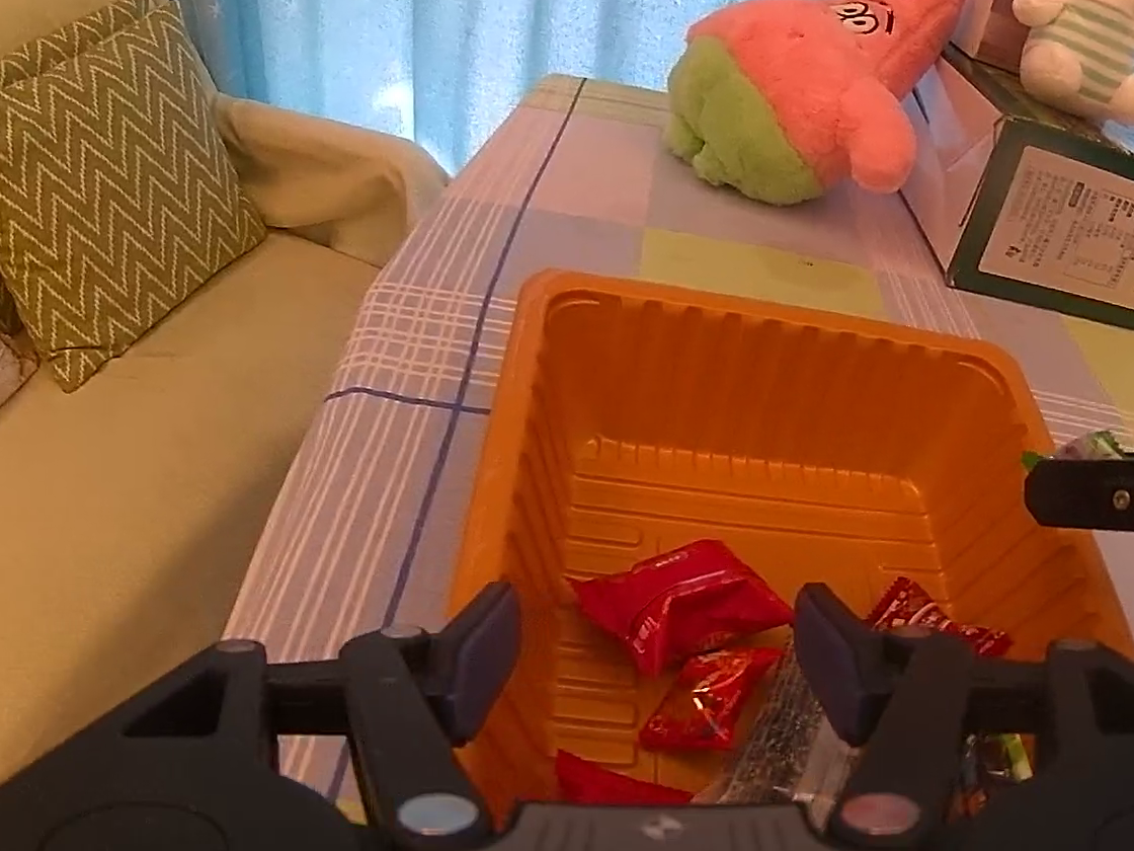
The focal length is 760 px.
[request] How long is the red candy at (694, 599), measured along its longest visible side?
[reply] 53 mm.
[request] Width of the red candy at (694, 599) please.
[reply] Best guess: 35 mm.
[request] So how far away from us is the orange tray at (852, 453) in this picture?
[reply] It's roughly 332 mm from the lens.
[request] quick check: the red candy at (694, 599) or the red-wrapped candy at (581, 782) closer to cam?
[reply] The red-wrapped candy.
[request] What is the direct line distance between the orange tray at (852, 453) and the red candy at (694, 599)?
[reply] Roughly 126 mm in a straight line.
